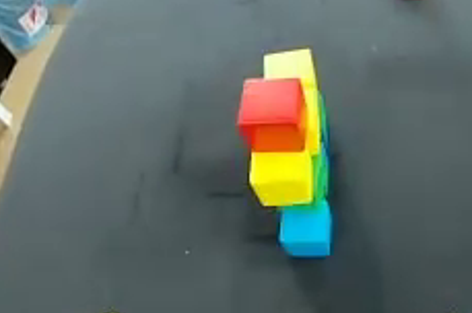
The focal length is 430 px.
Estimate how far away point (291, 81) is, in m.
0.23
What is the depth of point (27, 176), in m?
0.40
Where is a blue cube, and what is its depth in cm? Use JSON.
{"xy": [304, 223], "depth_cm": 27.8}
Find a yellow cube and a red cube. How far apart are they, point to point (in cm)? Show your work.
Yellow cube: pixel (281, 176), depth ≈ 23.3 cm
Red cube: pixel (271, 116), depth ≈ 21.7 cm
Difference across the image ≈ 3.1 cm
Depth difference = 23.3 - 21.7 = 1.6 cm
Distance = sqrt(difference across the image^2 + depth difference^2) = sqrt(3.1^2 + 1.6^2) = 3.5 cm
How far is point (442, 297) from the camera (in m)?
0.26
